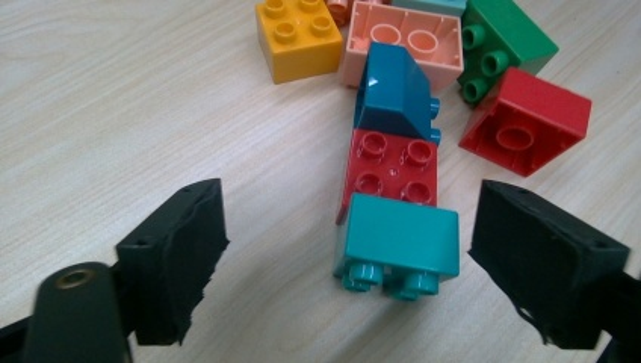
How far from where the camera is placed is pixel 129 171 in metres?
0.130

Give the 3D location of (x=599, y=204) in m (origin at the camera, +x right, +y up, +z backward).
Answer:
(0.117, -0.010, -0.136)

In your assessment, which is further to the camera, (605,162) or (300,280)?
(605,162)

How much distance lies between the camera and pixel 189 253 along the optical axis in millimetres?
71

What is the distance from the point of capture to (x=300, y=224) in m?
0.124

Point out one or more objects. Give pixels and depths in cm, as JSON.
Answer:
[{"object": "yellow brick", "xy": [298, 38], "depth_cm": 14.0}, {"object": "teal brick", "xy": [396, 245], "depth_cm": 9.5}, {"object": "blue sloped brick", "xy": [392, 94], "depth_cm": 11.4}, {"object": "red brick", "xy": [390, 167], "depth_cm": 11.7}]

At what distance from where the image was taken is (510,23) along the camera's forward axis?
13.4 cm

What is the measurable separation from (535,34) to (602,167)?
2.63 inches

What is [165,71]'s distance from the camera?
5.99 inches

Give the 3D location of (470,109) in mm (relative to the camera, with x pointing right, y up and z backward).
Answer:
(71, 34, -154)

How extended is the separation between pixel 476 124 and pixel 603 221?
0.066 metres

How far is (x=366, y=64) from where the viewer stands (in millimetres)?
126

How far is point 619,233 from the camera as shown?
0.131m

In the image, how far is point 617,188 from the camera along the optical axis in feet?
0.461

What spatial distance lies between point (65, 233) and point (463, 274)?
14.6 centimetres

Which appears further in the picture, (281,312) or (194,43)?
(194,43)

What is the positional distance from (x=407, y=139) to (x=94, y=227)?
12.0 centimetres

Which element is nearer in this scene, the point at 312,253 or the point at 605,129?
the point at 312,253
